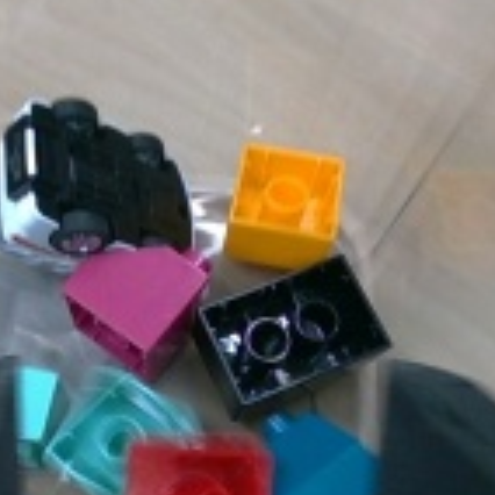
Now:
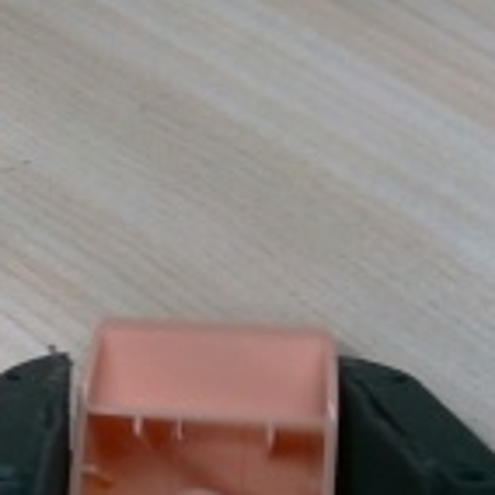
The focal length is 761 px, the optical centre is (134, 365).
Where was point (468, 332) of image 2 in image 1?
out of view
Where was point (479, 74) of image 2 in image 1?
out of view
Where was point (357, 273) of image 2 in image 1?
out of view
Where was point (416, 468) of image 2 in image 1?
on the gripper
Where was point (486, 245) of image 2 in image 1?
out of view
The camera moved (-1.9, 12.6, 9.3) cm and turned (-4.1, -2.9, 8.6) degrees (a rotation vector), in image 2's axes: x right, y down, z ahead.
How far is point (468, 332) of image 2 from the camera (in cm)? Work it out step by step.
Match in image 1: out of view, so can't triangulate
Depth by eye ~ 11.4 cm
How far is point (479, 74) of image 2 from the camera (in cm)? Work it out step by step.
Match in image 1: out of view, so can't triangulate
Depth by eye ~ 12.4 cm
